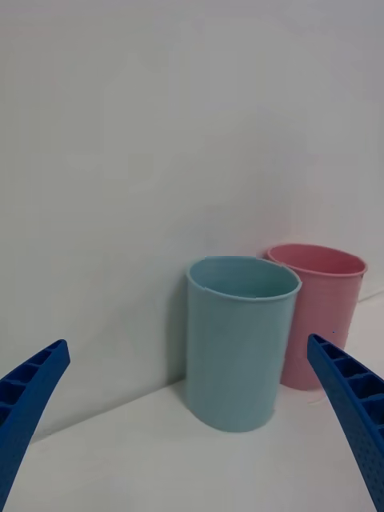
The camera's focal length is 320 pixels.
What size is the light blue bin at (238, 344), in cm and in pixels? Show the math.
Actual span: about 26.8 cm
Opposite edges: (240, 432), (244, 257)
Apparent span = sqrt((244 - 240)^2 + (432 - 257)^2) = 175 px
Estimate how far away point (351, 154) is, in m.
0.65
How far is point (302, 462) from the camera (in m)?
0.42
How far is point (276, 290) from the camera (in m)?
0.50
